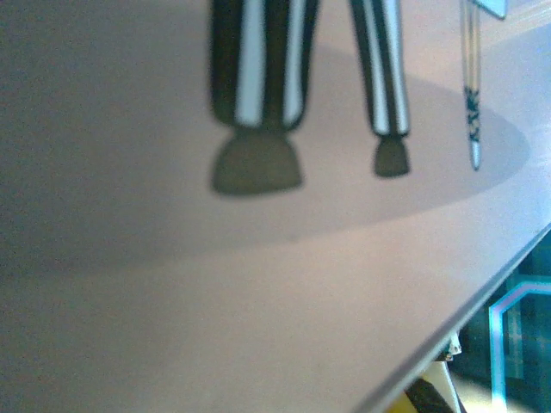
- Could you work out the distance between pixel column 506, row 325 and pixel column 535, row 329?
Options: 2.1 centimetres | 0.8 centimetres | 1.3 centimetres | 3.6 centimetres
- 3.6 centimetres
- In this picture, how far from the camera is pixel column 548, row 303?
Options: 51.4 centimetres | 28.9 centimetres
- 51.4 centimetres
- Pixel column 535, row 329 is how far from the camera?
Options: 13.0 centimetres | 20.5 centimetres | 51.4 centimetres | 32.5 centimetres
- 51.4 centimetres
- Quick check: how far is pixel column 509, row 325 from pixel column 548, row 251?
Options: 13.4 centimetres | 26.9 centimetres
- 13.4 centimetres
- How distant is pixel column 504, row 368 from pixel column 548, row 303?
Options: 5.9 centimetres | 2.9 centimetres | 1.4 centimetres | 12.4 centimetres
- 12.4 centimetres
